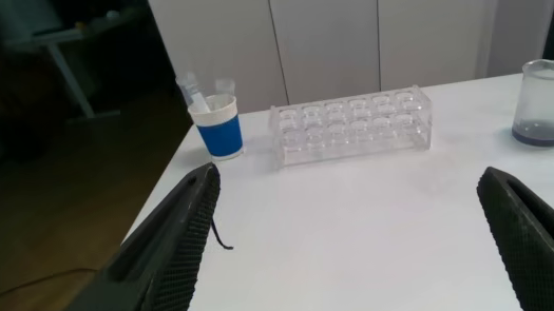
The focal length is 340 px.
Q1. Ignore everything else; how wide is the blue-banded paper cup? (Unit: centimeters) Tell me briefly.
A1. It measures about 6.4 cm.

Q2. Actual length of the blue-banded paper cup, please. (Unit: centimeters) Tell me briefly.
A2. Roughly 10.3 cm at its longest.

